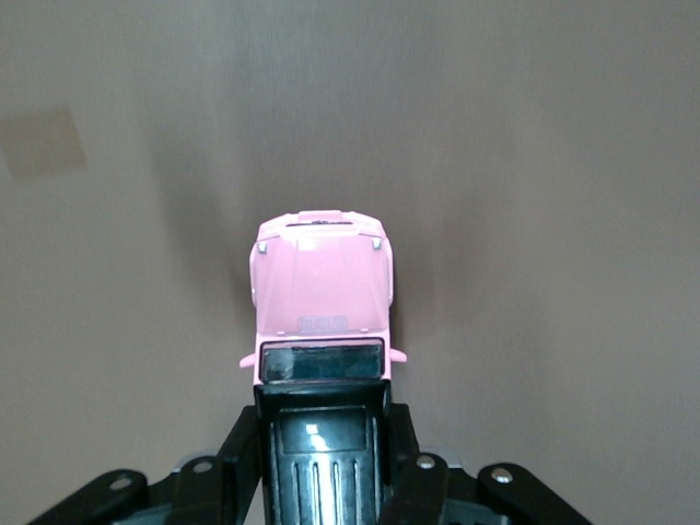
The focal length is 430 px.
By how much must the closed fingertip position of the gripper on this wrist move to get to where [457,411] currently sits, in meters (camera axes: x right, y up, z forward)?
(0.056, -0.002, 0.022)

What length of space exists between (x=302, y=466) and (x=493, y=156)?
13.3 cm

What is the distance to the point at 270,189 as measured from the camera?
0.544 ft

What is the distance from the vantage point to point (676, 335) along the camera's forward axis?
185 millimetres

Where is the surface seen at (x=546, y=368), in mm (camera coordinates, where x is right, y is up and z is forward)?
(84, -44, 185)

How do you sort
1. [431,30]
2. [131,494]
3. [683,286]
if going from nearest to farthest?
[131,494] < [431,30] < [683,286]

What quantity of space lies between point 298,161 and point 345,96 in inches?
1.19

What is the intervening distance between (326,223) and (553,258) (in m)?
0.10

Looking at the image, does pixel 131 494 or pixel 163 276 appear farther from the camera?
pixel 163 276

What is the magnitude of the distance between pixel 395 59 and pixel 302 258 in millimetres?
84

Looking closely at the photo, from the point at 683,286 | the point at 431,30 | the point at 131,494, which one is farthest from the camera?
the point at 683,286

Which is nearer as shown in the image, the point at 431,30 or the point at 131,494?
the point at 131,494

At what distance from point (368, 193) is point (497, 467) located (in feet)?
0.34

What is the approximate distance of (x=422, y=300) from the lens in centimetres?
17.7

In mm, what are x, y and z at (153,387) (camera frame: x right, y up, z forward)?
(-84, -51, 178)

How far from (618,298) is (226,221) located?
16.7cm

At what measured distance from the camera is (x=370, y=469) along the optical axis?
0.439 feet

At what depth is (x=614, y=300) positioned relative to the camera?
0.18 m

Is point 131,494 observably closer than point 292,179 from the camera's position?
Yes

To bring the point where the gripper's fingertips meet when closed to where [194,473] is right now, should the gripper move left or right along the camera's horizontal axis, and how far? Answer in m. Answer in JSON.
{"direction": "left", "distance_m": 0.032}

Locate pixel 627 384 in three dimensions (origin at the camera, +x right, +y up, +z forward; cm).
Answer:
(12.2, -5.2, 18.8)

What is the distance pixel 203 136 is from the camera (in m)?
0.16

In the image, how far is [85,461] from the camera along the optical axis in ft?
0.60

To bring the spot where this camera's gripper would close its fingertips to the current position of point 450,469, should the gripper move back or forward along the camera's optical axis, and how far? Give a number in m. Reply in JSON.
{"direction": "back", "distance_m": 0.042}

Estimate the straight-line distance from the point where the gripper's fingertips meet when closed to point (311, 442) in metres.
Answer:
0.03

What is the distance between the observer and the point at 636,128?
0.551 feet

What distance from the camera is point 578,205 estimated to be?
0.17m
